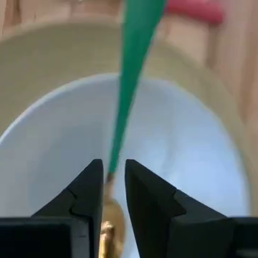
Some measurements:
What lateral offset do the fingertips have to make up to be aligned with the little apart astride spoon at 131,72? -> Right 0.005 m
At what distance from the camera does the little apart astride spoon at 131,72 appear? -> 0.101 m
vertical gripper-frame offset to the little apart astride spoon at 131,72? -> Up 0.045 m
